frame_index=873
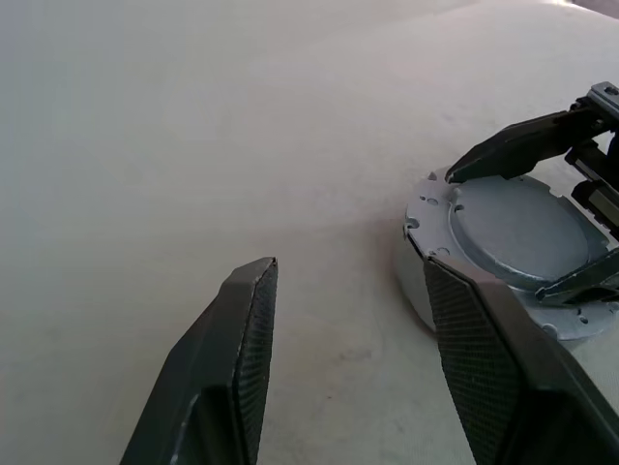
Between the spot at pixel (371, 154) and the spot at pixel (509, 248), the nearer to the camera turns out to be the spot at pixel (509, 248).
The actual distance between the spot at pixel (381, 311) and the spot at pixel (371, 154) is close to 10.8cm.
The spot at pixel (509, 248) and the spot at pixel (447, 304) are 8.1cm apart.
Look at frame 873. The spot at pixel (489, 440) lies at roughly 6.6cm from the camera.
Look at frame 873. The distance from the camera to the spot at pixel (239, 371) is 6.1cm.
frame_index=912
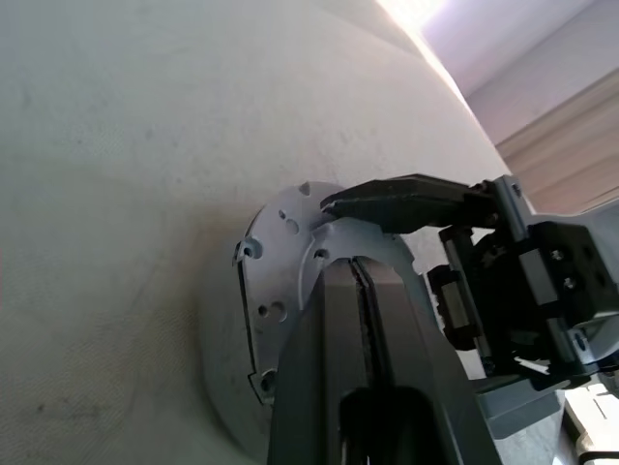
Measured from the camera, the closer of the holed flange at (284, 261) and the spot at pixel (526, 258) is the holed flange at (284, 261).
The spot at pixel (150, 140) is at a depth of 14.1cm.
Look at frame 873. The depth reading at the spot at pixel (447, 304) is 8.6cm.
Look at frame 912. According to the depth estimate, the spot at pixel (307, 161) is 21.1cm from the camera.
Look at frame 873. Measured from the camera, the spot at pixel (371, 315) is 16.6cm away.
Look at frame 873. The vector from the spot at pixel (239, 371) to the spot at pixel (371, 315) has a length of 11.2cm.
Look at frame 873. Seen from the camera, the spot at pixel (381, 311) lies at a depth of 16.8cm.
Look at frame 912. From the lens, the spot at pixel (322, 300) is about 7.2cm away.
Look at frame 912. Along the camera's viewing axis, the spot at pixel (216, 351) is 11.1cm out.
